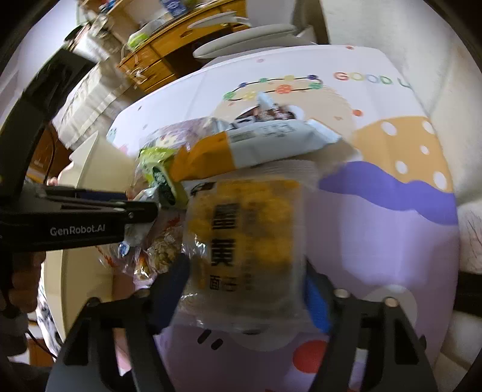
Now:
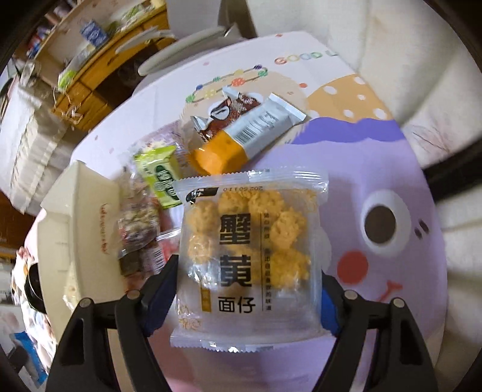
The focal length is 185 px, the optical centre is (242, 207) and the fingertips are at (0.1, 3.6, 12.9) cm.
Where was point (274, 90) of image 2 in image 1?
[319, 110]
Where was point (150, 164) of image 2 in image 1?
[149, 162]
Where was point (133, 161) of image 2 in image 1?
[141, 152]
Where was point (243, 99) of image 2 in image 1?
[278, 111]
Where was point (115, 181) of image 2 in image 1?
[133, 159]
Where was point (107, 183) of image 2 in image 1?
[124, 160]
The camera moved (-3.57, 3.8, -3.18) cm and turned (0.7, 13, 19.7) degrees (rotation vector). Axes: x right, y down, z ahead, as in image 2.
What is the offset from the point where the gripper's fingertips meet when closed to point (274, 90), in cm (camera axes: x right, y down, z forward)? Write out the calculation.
Match in image 1: (319, 110)
Lens distortion: large, but it has little effect on this depth
Corrected for the turn = (319, 110) rotated by (-0.7, -13, -19.7) degrees = (240, 105)
Parallax in x = 240 - 274 = -34 px
Pixels from centre = 240 - 242 = -2 px
Depth = (focal length · move right - pixels from centre · move ahead) / parallax = (185 · (-3.57) - (-2) · (-3.18)) / (-34) = (-660.45 - 6.36) / (-34) = -666.81 / (-34) = 19.6 cm
Right of the camera ≈ 4.0 cm
Down from the camera ≈ -14.6 cm
From the fingertips = (right, down, depth) - fingertips = (4.0, -14.6, 19.6) - (0.1, 3.6, 12.9) = (3.9, -18.2, 6.7) cm
Would the fingertips close on that exact spot? no
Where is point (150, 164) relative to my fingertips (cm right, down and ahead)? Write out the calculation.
Match in image 1: (149, 162)
Lens distortion: large, but it has little effect on this depth
Corrected for the turn = (149, 162) rotated by (-0.7, -13, -19.7) degrees = (78, 205)
Parallax in x = 78 - 150 = -72 px
Pixels from centre = 78 - 242 = -164 px
Depth = (focal length · move right - pixels from centre · move ahead) / parallax = (185 · (-3.57) - (-164) · (-3.18)) / (-72) = (-660.45 - 521.52) / (-72) = -1181.97 / (-72) = 16.4 cm
Right of the camera ≈ -9.1 cm
Down from the camera ≈ -4.3 cm
From the fingertips = (right, down, depth) - fingertips = (-9.1, -4.3, 16.4) - (0.1, 3.6, 12.9) = (-9.2, -7.9, 3.5) cm
Would the fingertips close on that exact spot? no
